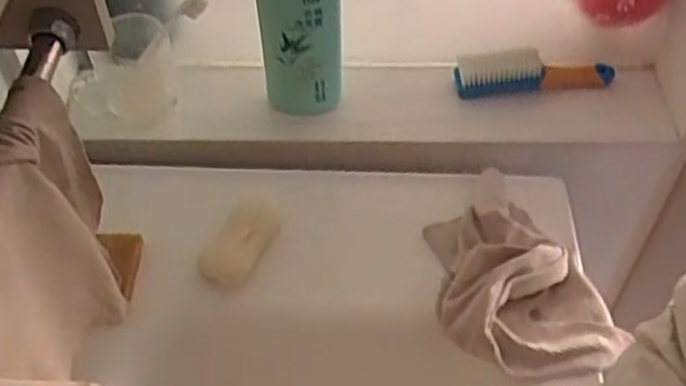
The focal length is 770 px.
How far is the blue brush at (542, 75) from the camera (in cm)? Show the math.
Opposite edges: (454, 78), (611, 65)
True size across the line of sight ≈ 15.6 cm
Size in pixels = √((611 - 454)² + (78 - 65)²) = 158 px
Distance = focal length · true size / size in pixels = 770 · 15.6 / 158 = 76.0 cm
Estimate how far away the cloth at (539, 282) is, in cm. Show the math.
Opposite edges: (443, 221), (599, 385)
True size across the line of sight ≈ 18.4 cm
Size in pixels = √((599 - 443)² + (385 - 221)²) = 226 px
Distance = focal length · true size / size in pixels = 770 · 18.4 / 226 = 62.7 cm
